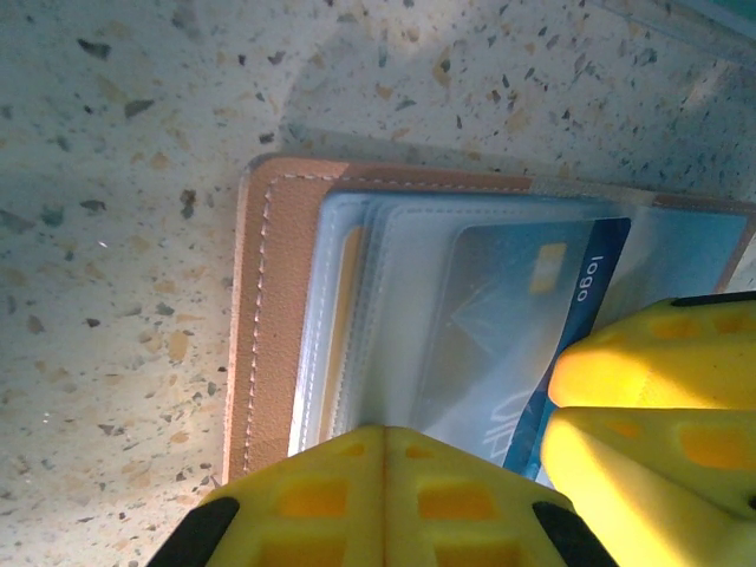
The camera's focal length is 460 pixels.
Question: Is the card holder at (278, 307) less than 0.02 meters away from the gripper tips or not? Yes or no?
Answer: no

